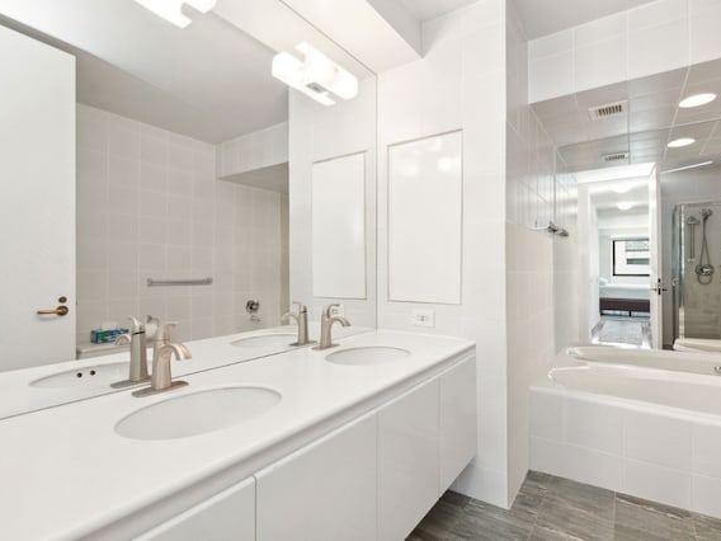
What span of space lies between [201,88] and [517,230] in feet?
4.94

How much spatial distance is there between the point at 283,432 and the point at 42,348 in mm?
590

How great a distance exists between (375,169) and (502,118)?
69 centimetres

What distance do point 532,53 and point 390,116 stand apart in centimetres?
88

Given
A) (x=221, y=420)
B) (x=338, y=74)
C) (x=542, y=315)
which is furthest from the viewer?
(x=542, y=315)

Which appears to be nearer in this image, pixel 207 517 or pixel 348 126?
pixel 207 517

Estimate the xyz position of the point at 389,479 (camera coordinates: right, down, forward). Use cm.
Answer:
(9, 62, 112)

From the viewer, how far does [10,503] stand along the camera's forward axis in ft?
1.75

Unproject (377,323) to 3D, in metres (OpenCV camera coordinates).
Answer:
(0.10, 0.29, 2.07)

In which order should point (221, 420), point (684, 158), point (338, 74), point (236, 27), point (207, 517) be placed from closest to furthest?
point (207, 517) < point (221, 420) < point (236, 27) < point (338, 74) < point (684, 158)

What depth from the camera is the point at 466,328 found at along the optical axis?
1804 millimetres

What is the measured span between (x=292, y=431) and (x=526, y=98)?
6.75 ft

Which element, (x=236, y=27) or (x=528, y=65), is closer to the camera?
(x=236, y=27)

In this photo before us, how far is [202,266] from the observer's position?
1.20 metres

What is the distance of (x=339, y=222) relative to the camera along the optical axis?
1.91 metres

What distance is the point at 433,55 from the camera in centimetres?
190

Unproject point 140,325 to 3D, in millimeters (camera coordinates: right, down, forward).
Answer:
(-593, 149, 1037)

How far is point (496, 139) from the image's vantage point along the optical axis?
1713mm

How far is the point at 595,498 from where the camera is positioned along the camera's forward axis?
180cm

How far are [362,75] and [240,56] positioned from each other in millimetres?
760

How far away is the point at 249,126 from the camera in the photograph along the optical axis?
1.38 meters

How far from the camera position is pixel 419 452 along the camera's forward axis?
1.28 m

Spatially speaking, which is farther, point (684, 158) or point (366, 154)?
point (684, 158)
